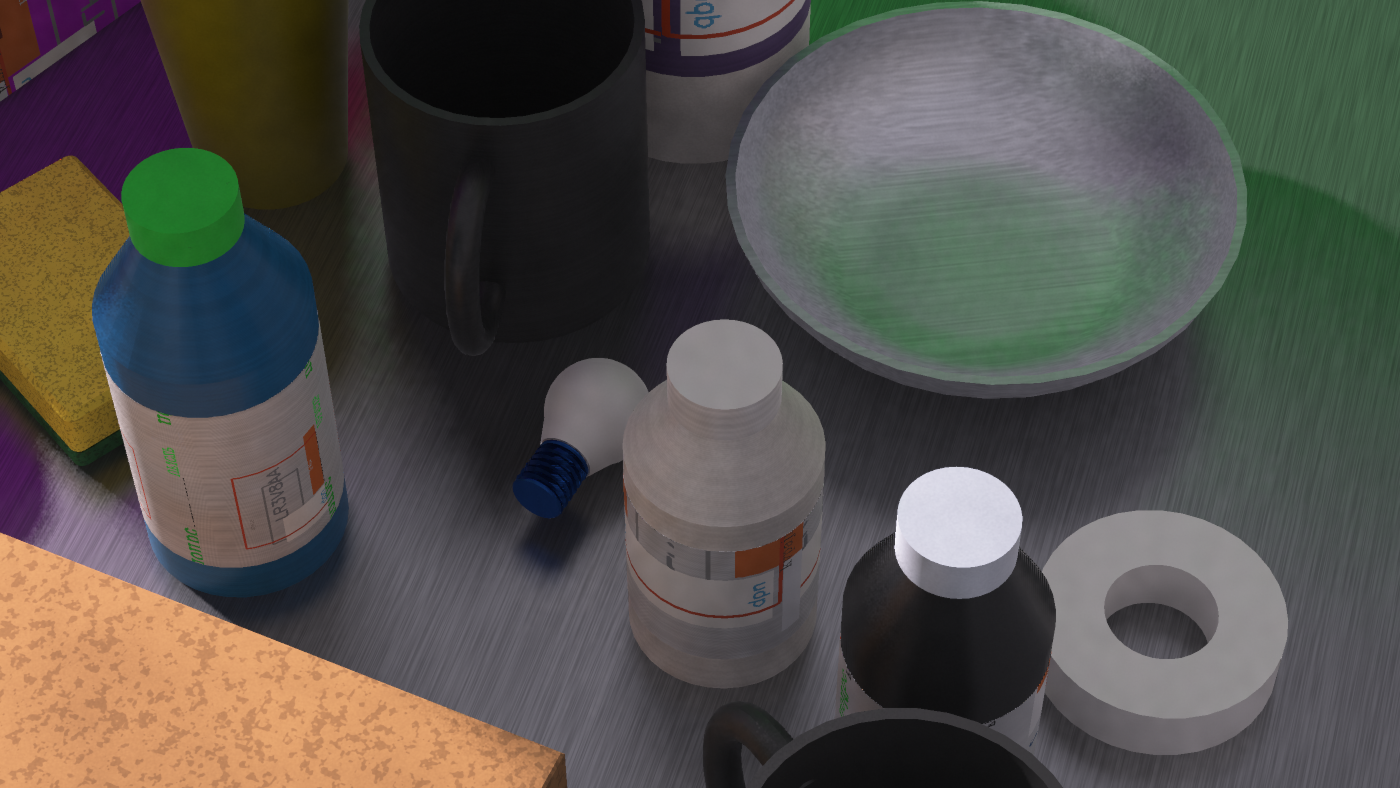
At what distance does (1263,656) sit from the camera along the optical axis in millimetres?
796

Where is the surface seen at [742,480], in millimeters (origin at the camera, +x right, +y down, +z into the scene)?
(11, 23, 748)

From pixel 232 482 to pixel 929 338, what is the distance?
0.740 feet

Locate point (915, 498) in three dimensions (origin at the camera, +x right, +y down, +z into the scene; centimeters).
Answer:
(5.2, 2.5, 69.4)

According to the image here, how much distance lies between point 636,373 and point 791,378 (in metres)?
0.05

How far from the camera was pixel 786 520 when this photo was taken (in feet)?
2.49

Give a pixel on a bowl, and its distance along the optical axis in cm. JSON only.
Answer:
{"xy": [985, 198], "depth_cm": 92.4}

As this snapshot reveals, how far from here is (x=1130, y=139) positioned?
3.023 ft

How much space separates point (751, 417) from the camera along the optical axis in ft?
2.42

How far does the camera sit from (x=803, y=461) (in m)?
0.76

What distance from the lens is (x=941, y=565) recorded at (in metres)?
0.68

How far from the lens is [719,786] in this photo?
0.73m

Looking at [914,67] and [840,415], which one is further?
[914,67]

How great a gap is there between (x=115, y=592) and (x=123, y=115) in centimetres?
23.3

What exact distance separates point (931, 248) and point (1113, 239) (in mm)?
58

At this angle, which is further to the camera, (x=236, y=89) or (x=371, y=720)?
(x=236, y=89)

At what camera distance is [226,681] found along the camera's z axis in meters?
0.76

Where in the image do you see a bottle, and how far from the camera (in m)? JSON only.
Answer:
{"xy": [950, 611], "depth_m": 0.695}

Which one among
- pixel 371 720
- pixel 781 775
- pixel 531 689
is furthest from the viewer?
pixel 531 689
